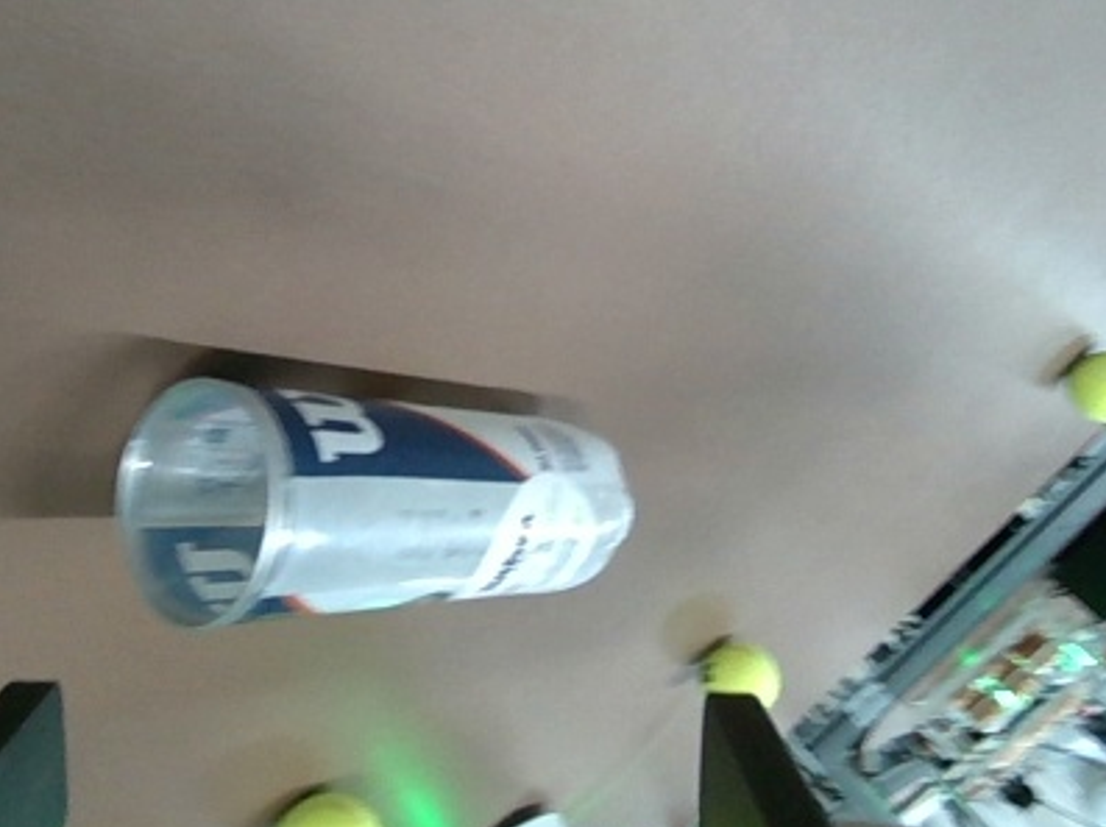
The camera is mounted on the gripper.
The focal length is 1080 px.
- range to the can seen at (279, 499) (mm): 312
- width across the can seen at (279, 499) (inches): 2.7
